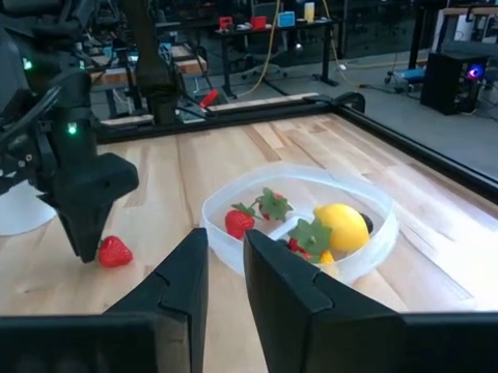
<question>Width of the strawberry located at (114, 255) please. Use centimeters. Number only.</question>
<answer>3.1</answer>
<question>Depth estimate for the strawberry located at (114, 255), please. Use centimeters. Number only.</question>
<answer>34.8</answer>
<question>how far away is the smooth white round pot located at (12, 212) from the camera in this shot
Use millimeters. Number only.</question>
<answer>422</answer>
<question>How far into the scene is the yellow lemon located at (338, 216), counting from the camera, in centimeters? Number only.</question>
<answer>31.9</answer>
